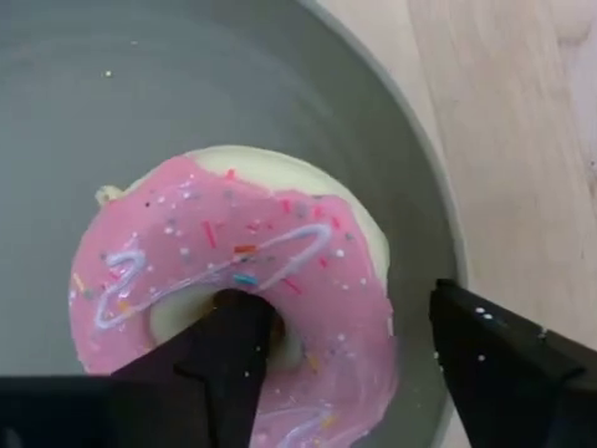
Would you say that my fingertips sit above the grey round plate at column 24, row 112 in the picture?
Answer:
no
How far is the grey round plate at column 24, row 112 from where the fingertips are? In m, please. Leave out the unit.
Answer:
0.107
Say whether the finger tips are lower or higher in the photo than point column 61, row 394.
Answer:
higher
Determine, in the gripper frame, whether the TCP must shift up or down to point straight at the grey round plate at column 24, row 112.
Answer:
up
